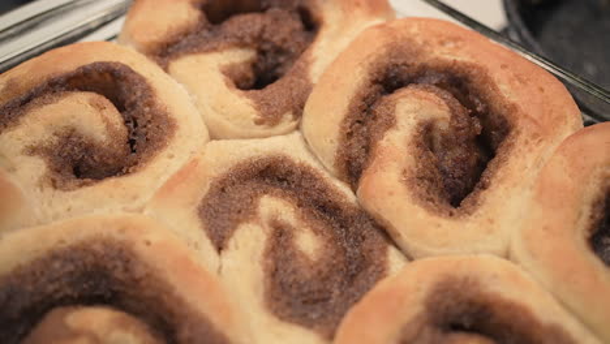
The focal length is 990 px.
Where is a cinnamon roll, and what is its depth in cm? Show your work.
Pixel: (438, 133)
Endpoints: (318, 84), (535, 172)
Apparent span = sqrt((535 - 318)**2 + (172 - 84)**2) = 234 px
True span ~ 7.6 cm
Depth = focal length * true span / apparent span = 990 * 7.6 / 234 = 32.2 cm
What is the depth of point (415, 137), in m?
0.317
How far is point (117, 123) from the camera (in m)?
0.321
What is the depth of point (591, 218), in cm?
29.7
